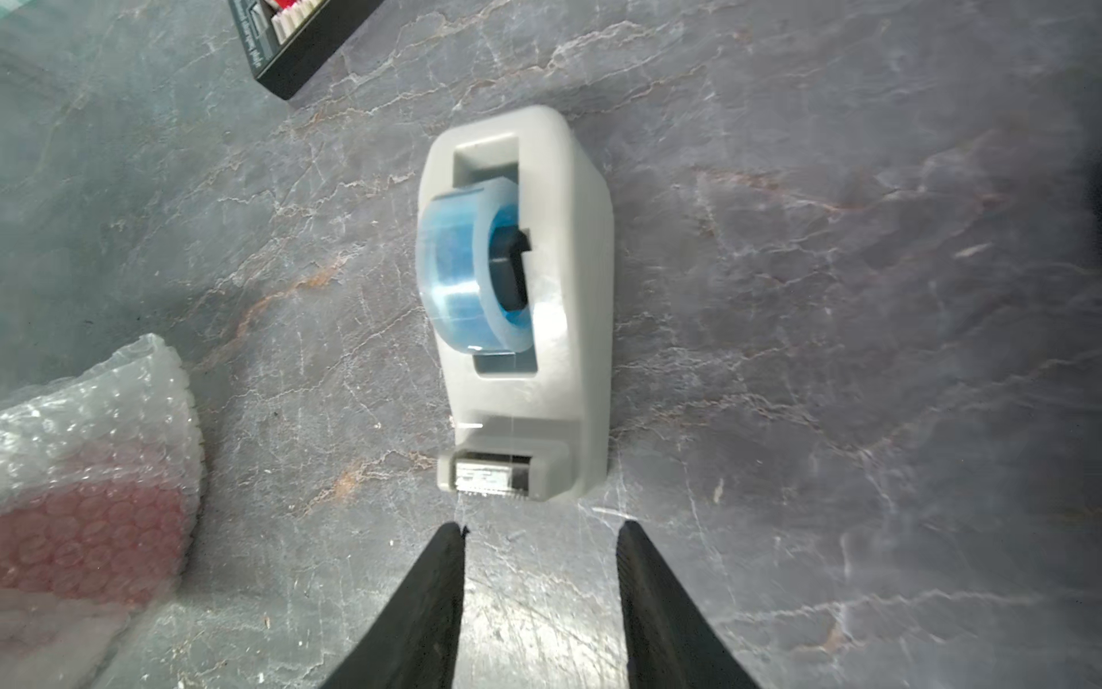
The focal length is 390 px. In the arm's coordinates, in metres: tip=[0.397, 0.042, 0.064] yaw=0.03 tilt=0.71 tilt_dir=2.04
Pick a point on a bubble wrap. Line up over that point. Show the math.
Bubble wrap: pixel (101, 443)
Where the gripper would land: (592, 503)
Gap right in the image ~ -0.203 m
Gap up in the image ~ 0.017 m
Image right, in the arm's axes = (cos(yaw), sin(yaw)) = (cos(0.03), sin(0.03)) = (1.000, 0.030)
Image up, in the arm's axes = (-sin(yaw), cos(yaw)) = (-0.030, 1.000)
Move = gap right * image right + gap up * image up = -0.203 * (1.000, 0.030) + 0.017 * (-0.030, 1.000) = (-0.204, 0.011) m
New position = tip + move = (0.397, 0.042) + (-0.204, 0.011) = (0.193, 0.053) m
Distance to move = sqrt((-0.204)**2 + 0.011**2) = 0.204 m
Lined up already (within 0.02 m)? 0.204 >= 0.02, so no
